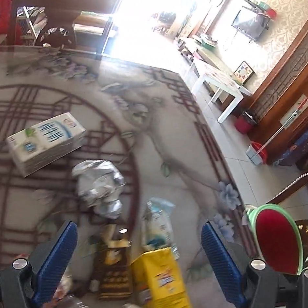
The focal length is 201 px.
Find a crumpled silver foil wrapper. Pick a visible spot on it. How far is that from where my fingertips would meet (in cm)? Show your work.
Where the fingertips would meet: pixel (139, 225), depth ~ 13.1 cm
Crumpled silver foil wrapper: pixel (100, 187), depth ~ 24.0 cm
Forward = object depth - fingertip depth = 24.0 - 13.1 = 10.9 cm
Right of the fingertips ~ -4.7 cm
Down from the fingertips ~ -1.8 cm
Total distance = sqrt(forward**2 + right**2 + down**2) = sqrt(10.9**2 + (-4.7)**2 + (-1.8)**2) = 12.0 cm
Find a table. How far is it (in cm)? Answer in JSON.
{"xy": [166, 135], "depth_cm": 41.6}
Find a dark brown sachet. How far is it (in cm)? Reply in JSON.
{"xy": [114, 263], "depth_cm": 21.6}
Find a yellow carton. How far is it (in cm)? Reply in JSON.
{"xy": [166, 299], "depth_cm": 17.2}
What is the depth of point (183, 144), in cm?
42.1
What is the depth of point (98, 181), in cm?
24.3
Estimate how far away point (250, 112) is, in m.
2.258
